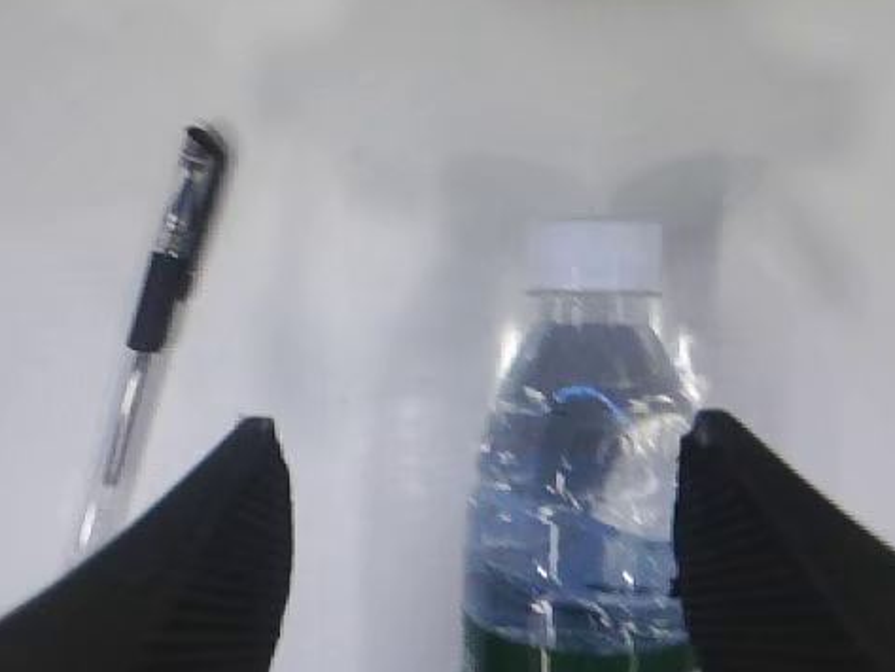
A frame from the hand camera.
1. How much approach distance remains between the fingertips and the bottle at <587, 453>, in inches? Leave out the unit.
3
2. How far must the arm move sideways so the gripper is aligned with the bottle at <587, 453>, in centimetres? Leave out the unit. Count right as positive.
3
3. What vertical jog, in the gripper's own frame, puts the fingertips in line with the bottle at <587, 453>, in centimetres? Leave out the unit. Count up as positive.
-6
